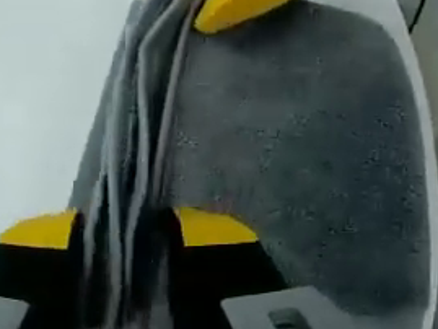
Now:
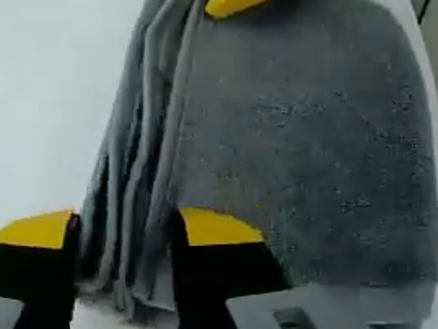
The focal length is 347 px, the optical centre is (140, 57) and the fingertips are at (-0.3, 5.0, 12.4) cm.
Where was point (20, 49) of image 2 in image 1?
[4, 59]
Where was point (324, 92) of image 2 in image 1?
[315, 110]
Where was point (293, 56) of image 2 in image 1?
[284, 74]
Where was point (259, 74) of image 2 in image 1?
[249, 91]
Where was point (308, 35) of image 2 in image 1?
[299, 52]
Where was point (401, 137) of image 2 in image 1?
[392, 160]
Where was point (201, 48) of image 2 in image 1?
[191, 63]
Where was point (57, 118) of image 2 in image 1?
[44, 129]
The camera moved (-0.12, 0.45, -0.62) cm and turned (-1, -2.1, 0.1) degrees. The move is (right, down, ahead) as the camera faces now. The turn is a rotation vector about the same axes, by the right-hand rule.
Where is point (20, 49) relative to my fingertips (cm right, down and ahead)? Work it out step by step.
Match in image 1: (4, 59)
Lens distortion: small
Corrected for the turn = (4, 59) rotated by (1, 2.1, -0.1) degrees = (18, 53)
Shift in y = 53 - 49 = 4 px, too small to triangulate
Estimated depth ≈ 19.7 cm
Right of the camera ≈ -7.1 cm
Down from the camera ≈ -0.5 cm
Offset = (right, down, depth) - fingertips = (-7.1, -0.5, 19.7) - (-0.3, 5.0, 12.4) = (-6.8, -5.5, 7.3) cm
Between the fingers? no
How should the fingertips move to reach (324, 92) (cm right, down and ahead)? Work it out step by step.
Match in image 1: (315, 110)
Lens distortion: too large to triangulate
Estimated depth ≈ 14.7 cm
Right of the camera ≈ 8.7 cm
Down from the camera ≈ 1.6 cm
Offset = (right, down, depth) - fingertips = (8.7, 1.6, 14.7) - (-0.3, 5.0, 12.4) = (9.0, -3.4, 2.3) cm
Between the fingers? no
